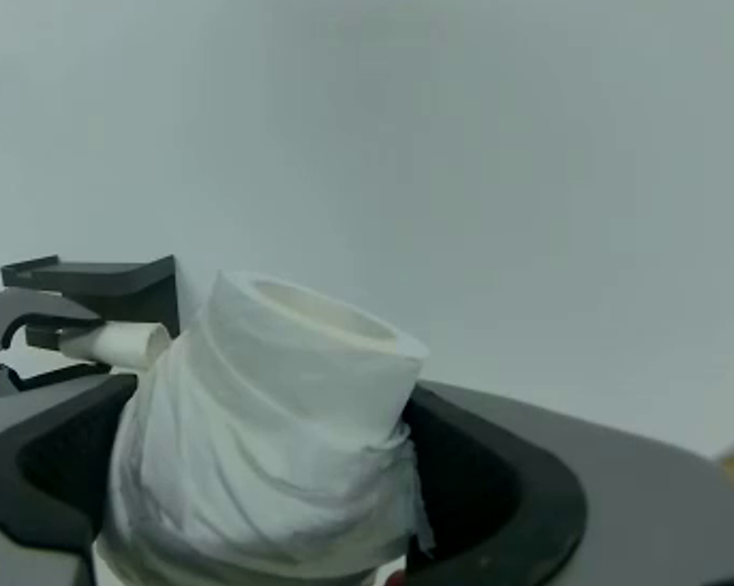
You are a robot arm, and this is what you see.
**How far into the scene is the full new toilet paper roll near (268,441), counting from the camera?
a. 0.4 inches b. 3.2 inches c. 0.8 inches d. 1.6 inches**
b. 3.2 inches

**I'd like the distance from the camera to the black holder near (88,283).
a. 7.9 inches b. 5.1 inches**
a. 7.9 inches

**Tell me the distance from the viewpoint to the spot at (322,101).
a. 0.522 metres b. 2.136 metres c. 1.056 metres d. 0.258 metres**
d. 0.258 metres

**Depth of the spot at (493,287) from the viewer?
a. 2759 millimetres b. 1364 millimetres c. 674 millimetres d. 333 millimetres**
d. 333 millimetres

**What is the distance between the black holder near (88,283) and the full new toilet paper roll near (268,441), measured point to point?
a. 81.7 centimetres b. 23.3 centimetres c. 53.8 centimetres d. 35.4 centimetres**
b. 23.3 centimetres

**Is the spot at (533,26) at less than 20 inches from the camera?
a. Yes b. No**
a. Yes

